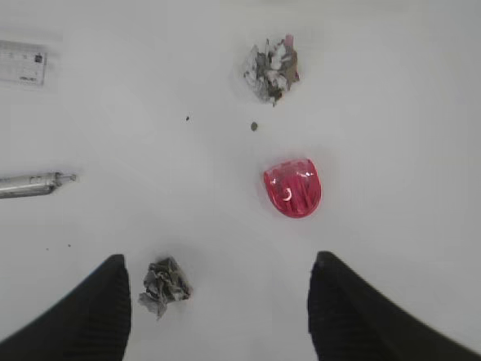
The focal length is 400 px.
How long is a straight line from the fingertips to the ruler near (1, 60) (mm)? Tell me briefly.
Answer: About 266 mm straight-line.
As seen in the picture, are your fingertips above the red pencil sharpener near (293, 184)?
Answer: No.
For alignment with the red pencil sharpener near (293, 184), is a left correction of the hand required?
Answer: no
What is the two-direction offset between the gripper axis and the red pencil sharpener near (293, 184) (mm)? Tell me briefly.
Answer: Move 56 mm to the right and 46 mm down.
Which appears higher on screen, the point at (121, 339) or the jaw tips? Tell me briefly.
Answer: In the picture, the jaw tips appear higher than the point at (121, 339).
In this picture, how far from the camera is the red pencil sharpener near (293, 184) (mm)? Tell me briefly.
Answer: Its depth is about 282 mm.
